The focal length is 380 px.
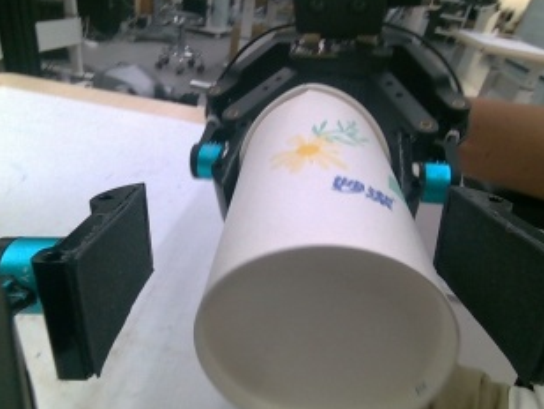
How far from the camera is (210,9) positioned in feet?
13.883

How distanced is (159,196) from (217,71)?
297.0 centimetres

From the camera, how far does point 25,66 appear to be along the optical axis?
119.2cm

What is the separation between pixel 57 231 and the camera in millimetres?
289

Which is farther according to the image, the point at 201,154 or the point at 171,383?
the point at 171,383

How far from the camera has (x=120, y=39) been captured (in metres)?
3.559

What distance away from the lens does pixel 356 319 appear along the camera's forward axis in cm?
7.9

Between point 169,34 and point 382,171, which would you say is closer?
point 382,171

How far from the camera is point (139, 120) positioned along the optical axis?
0.499 metres

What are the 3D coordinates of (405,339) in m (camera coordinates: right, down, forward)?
(0.028, 0.028, 0.080)

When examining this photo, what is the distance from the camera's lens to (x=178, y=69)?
2986 millimetres

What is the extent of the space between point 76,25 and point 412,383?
2.767 meters

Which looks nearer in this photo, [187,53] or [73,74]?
[73,74]

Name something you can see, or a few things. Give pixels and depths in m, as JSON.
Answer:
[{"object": "paper cup", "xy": [326, 247], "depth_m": 0.072}]

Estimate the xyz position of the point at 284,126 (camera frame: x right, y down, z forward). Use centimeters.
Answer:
(0.4, -2.3, 11.3)

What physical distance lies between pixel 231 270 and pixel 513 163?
291mm

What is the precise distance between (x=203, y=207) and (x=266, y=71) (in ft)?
0.594

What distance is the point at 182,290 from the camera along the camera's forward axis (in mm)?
261
